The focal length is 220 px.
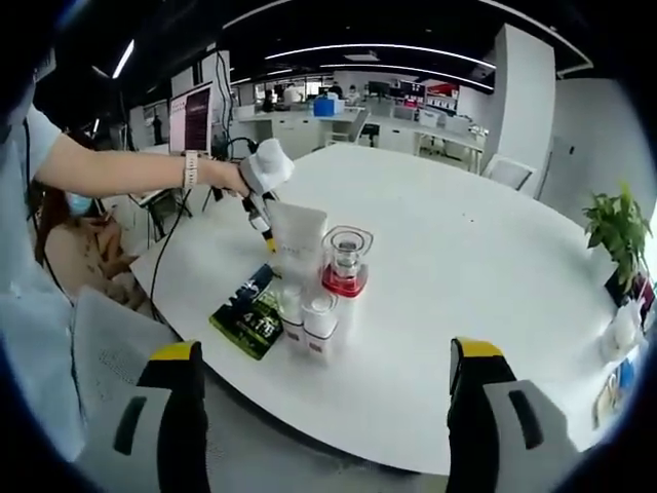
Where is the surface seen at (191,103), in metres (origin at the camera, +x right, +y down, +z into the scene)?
(-0.419, -0.442, 0.462)

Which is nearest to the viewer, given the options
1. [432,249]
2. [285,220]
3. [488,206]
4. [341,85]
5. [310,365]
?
[285,220]

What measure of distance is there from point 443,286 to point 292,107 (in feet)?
13.472

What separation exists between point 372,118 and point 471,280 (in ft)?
9.207

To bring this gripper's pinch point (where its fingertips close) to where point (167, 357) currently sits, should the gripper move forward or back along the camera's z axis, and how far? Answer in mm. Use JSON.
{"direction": "back", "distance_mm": 57}

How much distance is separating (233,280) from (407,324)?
291 millimetres

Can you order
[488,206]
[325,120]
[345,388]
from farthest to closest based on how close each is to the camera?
[325,120] → [488,206] → [345,388]

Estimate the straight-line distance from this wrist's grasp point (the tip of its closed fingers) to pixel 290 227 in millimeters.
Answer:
101

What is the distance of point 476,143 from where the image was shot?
1946 mm

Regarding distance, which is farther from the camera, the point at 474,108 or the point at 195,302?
the point at 474,108

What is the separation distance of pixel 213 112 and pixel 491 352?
2.252 ft

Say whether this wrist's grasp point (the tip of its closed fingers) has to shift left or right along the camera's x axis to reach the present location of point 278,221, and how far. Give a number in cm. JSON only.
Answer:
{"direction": "left", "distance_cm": 5.3}

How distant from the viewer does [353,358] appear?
0.811 ft

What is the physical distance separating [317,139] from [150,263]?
2559 millimetres

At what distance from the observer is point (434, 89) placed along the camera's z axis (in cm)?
354.5

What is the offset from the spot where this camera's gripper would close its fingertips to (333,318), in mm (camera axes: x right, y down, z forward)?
(-5, 11, 60)

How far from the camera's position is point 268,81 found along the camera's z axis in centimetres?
403.3

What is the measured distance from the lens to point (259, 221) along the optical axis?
1.123 ft

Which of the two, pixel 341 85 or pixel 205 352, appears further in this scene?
pixel 341 85

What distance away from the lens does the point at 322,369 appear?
237 millimetres

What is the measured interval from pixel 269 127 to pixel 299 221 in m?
3.845

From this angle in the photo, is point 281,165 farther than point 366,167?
No

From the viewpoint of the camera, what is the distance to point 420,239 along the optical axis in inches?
17.22

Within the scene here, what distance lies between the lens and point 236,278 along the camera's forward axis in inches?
13.97

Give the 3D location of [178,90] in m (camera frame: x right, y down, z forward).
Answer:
(-2.878, -3.003, 2.607)

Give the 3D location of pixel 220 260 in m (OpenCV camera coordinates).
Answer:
(-0.210, 0.029, 0.391)

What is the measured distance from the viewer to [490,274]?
1.141ft
